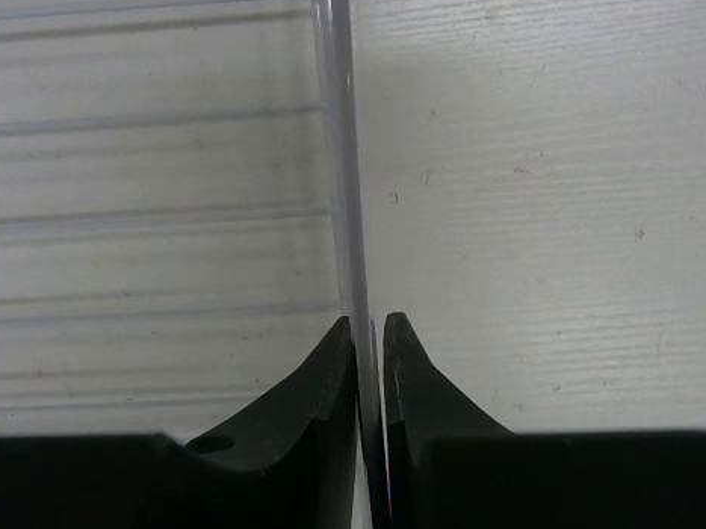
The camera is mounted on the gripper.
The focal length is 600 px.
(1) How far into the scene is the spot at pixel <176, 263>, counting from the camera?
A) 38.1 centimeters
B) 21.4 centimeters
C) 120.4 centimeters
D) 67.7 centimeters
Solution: B)
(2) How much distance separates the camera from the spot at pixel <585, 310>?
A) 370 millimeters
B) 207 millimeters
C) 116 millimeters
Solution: B)
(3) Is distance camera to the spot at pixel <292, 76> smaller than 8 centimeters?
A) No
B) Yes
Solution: A)
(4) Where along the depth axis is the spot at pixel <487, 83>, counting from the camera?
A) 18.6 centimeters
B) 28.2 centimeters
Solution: A)
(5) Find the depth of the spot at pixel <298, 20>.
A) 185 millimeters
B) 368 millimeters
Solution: A)
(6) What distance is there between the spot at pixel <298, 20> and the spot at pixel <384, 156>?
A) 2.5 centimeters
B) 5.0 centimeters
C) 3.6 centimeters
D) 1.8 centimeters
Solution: B)
